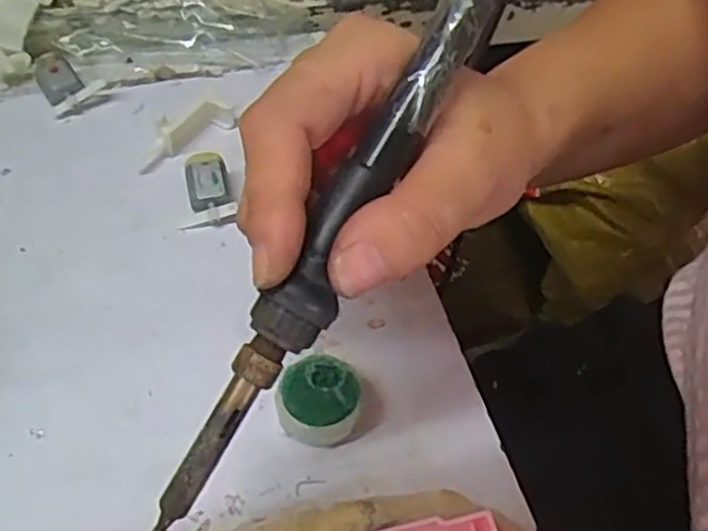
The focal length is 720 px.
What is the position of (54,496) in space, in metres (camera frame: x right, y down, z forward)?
(-0.108, 0.083, 0.260)

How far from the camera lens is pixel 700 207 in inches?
22.61

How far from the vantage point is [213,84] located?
0.403m

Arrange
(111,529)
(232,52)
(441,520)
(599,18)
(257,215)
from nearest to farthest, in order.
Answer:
(257,215) → (441,520) → (111,529) → (599,18) → (232,52)

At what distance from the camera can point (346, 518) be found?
22.6 centimetres

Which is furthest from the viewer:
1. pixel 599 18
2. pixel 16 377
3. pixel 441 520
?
pixel 599 18

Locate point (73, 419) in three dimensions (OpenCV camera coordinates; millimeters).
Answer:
(-108, 59, 277)

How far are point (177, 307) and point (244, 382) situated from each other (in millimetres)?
122

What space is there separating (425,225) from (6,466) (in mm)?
184

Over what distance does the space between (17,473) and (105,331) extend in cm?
6.3

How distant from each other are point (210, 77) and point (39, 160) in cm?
10.5

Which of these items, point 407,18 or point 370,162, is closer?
point 370,162

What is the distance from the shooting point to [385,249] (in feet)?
0.617

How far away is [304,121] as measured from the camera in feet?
0.622

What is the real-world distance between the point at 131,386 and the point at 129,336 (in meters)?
0.022

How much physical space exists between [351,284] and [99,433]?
0.468 feet

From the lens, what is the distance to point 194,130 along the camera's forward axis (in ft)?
1.211

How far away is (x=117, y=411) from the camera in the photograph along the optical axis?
0.921 feet

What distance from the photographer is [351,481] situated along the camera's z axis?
276 millimetres

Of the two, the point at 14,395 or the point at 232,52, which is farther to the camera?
the point at 232,52

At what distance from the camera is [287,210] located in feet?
0.608

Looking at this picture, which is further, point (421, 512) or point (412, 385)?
point (412, 385)

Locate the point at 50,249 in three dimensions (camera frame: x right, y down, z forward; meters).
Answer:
(-0.137, -0.007, 0.322)
